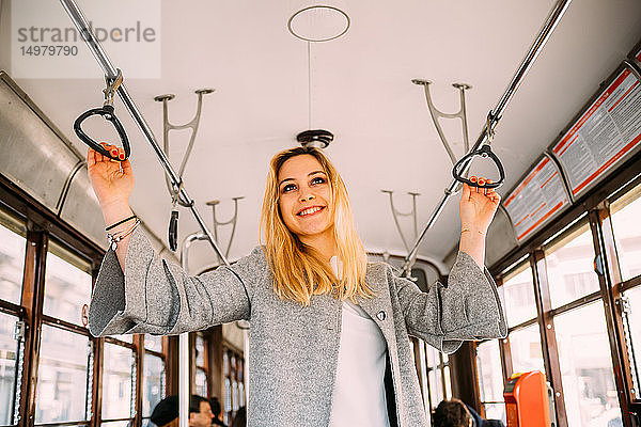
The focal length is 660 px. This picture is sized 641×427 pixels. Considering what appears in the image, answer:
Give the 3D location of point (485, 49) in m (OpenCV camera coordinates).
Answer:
(0.74, -0.73, 2.93)

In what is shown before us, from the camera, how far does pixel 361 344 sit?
1395 mm

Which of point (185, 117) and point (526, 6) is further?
point (185, 117)

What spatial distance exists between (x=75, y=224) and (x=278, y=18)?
1.97 meters

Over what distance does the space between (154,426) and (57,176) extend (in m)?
2.09

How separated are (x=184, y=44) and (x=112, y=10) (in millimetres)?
364

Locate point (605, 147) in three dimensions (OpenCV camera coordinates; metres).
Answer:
(1.39, -0.32, 3.21)

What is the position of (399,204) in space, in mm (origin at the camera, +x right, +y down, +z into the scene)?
(631, -73, 5281)

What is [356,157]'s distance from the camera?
432cm

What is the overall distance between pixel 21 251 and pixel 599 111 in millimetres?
2967

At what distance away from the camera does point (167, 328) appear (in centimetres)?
126

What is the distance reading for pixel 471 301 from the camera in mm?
1397

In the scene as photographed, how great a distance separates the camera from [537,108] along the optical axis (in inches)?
137

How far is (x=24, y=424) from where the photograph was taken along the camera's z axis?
10.5 feet

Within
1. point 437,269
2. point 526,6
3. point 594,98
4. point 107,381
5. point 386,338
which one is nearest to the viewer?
point 386,338

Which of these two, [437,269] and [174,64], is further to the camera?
[437,269]

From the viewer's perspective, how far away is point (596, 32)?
8.99ft

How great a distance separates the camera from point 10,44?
261 cm

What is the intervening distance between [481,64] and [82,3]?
175 cm

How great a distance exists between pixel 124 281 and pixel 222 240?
487cm

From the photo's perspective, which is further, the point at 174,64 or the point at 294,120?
the point at 294,120

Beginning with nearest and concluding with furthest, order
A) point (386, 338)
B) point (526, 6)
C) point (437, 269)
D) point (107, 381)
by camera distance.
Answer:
1. point (386, 338)
2. point (526, 6)
3. point (107, 381)
4. point (437, 269)

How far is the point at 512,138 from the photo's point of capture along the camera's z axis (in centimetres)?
388
